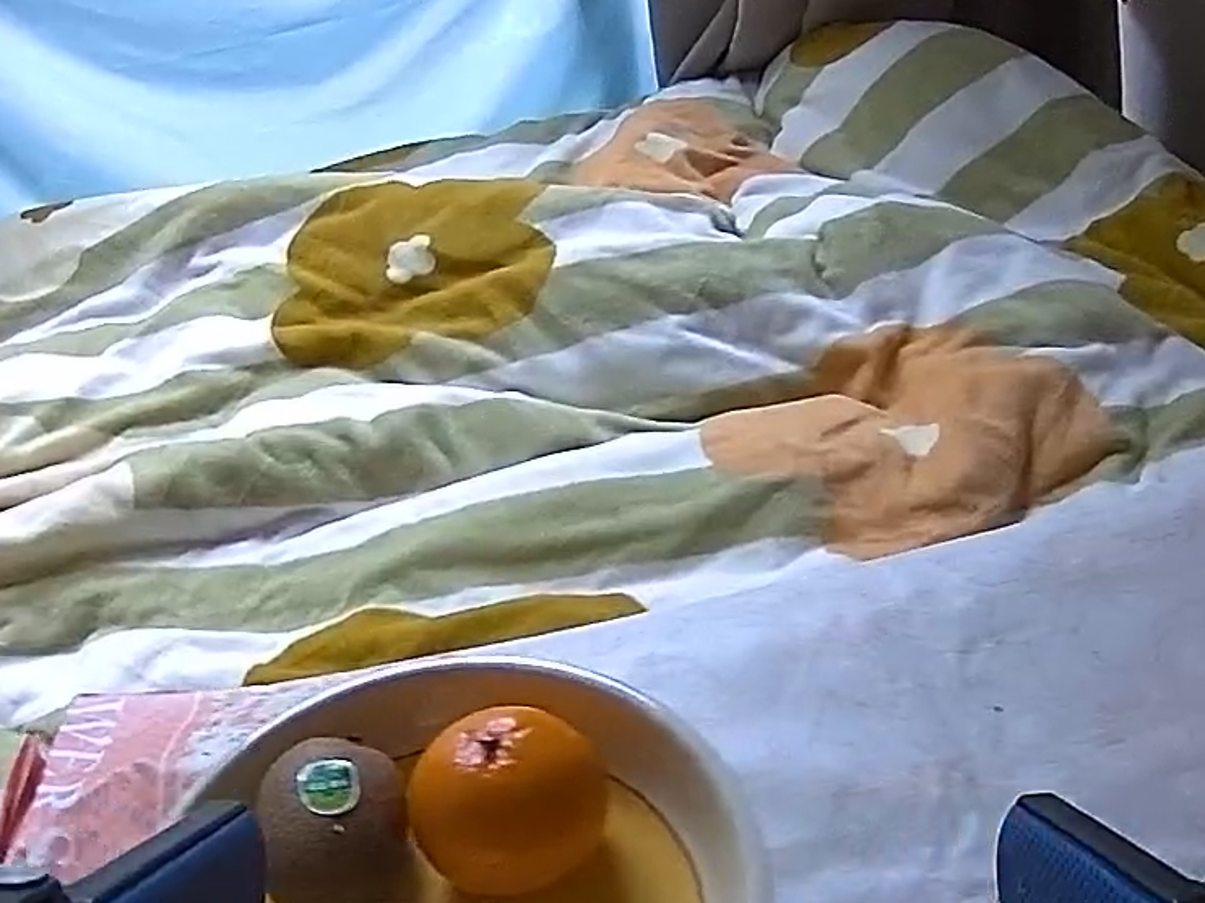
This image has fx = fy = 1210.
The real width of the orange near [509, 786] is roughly 61mm.
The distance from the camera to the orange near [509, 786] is 354mm.
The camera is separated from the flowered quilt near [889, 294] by 946mm.
